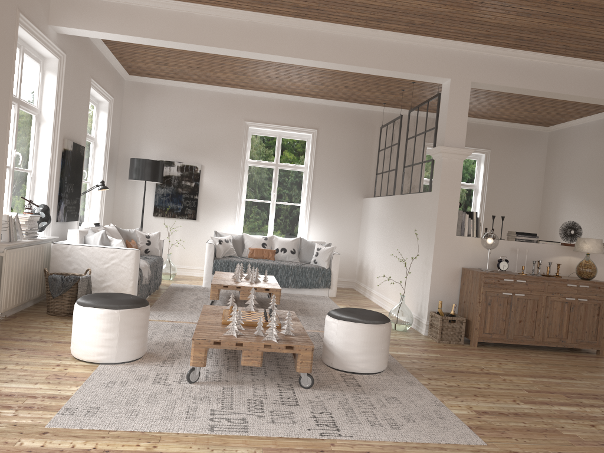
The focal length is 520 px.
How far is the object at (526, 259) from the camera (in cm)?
551.7
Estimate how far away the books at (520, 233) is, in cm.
577.4
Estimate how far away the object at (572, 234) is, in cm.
585.1
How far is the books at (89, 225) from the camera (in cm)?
720.3
